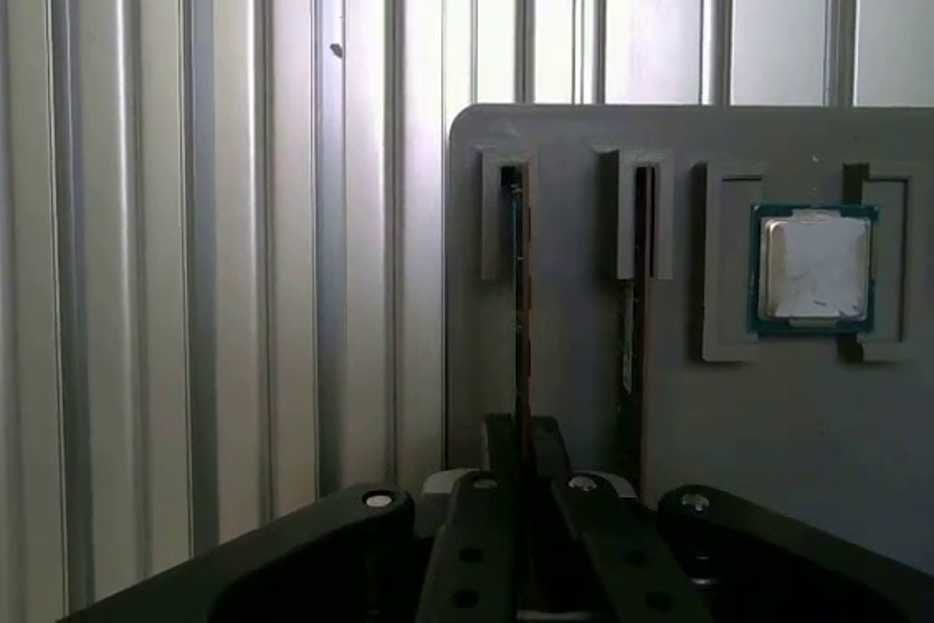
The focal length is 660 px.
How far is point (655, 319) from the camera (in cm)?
19.2
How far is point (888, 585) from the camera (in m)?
0.079
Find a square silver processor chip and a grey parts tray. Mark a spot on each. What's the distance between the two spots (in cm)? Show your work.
Square silver processor chip: at (814, 280), depth ≈ 18.2 cm
Grey parts tray: at (847, 432), depth ≈ 19.7 cm
Offset in the image plane ≈ 5.1 cm
Depth offset = 19.7 - 18.2 = 1.5 cm
Distance = sqrt(offset in the image plane^2 + depth offset^2) = sqrt(5.1^2 + 1.5^2) = 5.3 cm
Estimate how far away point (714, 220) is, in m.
0.183
